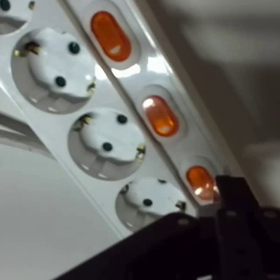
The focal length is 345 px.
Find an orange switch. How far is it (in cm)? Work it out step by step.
Position in the image: (199, 178)
Opposite edges: (192, 189), (212, 177)
Apparent size = √((212 - 192)² + (189 - 177)²) = 23 px
True size ≈ 1.2 cm
Distance = focal length · true size / apparent size = 345 · 1.2 / 23 = 18.0 cm
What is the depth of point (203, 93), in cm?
19.5
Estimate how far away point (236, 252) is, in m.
0.097
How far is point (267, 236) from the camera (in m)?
0.114
